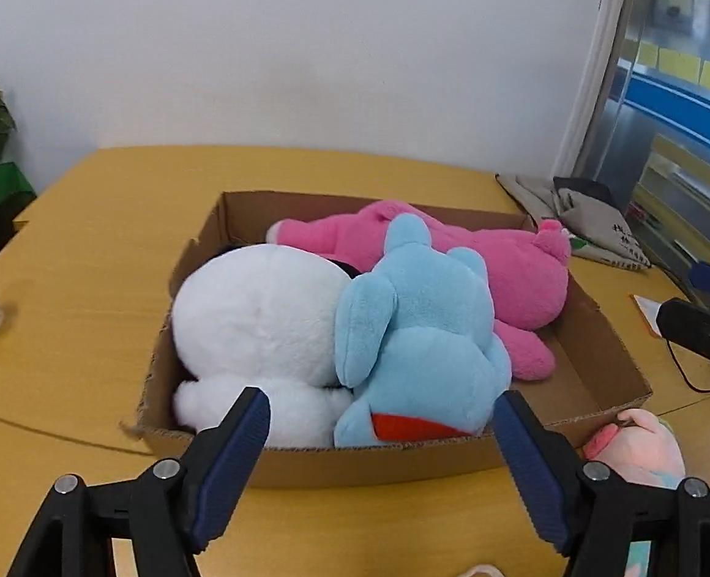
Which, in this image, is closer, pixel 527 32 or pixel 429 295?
pixel 429 295

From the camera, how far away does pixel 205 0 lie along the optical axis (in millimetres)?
600

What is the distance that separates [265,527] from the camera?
231 millimetres

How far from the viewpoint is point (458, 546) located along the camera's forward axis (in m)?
0.227

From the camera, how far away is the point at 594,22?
25.12 inches

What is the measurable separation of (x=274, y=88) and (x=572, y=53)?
74.9cm

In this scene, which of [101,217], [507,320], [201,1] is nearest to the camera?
[507,320]

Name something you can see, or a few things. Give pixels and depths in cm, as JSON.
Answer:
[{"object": "shallow cardboard box", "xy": [605, 352], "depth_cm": 33.0}]

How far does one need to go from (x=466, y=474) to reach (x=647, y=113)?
0.952 m

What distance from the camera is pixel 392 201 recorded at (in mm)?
380

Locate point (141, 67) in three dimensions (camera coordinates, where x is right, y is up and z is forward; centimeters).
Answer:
(-50.7, 51.1, 66.2)

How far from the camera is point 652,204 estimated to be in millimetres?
690

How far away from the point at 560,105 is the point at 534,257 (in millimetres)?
719

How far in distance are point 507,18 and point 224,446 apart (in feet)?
3.148

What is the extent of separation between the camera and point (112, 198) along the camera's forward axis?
0.558 metres

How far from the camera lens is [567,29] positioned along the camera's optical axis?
25.98 inches

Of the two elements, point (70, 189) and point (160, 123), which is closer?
point (70, 189)

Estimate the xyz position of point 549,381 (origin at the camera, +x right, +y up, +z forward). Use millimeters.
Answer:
(206, -100, 355)
